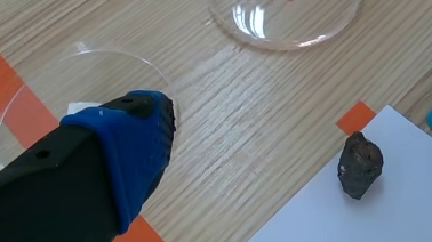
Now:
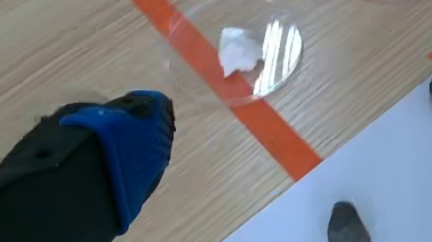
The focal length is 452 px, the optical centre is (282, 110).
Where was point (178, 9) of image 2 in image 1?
[20, 74]
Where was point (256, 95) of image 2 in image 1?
hidden
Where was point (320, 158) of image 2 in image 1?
out of view
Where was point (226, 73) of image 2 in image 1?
hidden
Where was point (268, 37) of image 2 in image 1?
hidden
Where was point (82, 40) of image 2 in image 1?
out of view
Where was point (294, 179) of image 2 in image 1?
out of view
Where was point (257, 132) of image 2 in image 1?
out of view
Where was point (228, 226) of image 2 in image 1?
out of view
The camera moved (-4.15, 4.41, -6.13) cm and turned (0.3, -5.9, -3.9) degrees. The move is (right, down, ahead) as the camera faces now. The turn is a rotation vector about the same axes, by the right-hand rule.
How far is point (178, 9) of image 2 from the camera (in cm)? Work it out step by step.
Same point in image 1: (20, 74)
Lens distortion: small
Without the rotation = (20, 74) rotated by (-0.3, 5.9, 3.9) degrees = (82, 63)
Disparity in x = 82 − 178 = -96 px
Pixels from centre = 82 − 282 = -200 px
Depth = (focal length × move right − pixels from centre × move ahead) / disparity = (452 × (-4.15) − (-200) × (-6.13)) / (-96) = (-1875.8 − 1226) / (-96) = -3101.8 / (-96) = 32.3 cm
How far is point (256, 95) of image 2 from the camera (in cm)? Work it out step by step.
Same point in image 1: hidden, so can't triangulate
Depth by eye ≈ 27.5 cm
